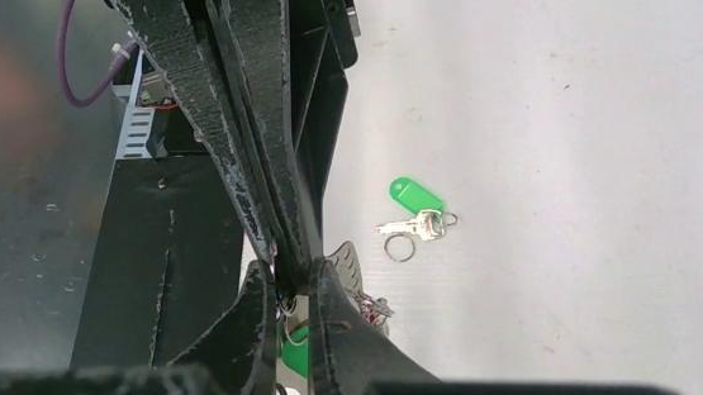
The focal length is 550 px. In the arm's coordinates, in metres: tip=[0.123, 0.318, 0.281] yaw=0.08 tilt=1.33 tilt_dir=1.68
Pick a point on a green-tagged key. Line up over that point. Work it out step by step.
Green-tagged key: pixel (413, 196)
Spot straight below the gripper: (346, 392)
Gap right in the image ≈ 0.058 m
Gap up in the image ≈ 0.148 m
Image right, in the arm's axes = (cos(yaw), sin(yaw)) = (cos(0.08), sin(0.08)) = (0.997, 0.080)
Image up, in the arm's axes = (-sin(yaw), cos(yaw)) = (-0.080, 0.997)
Move = gap right × image right + gap up × image up = 0.058 × (0.997, 0.080) + 0.148 × (-0.080, 0.997) = (0.046, 0.152) m
Goal = tip + move = (0.123, 0.318) + (0.046, 0.152) = (0.169, 0.470) m
Length of the move = √(0.046² + 0.152²) = 0.159 m
Lined up before moving (within 0.02 m)? 0.159 ≥ 0.02, so no
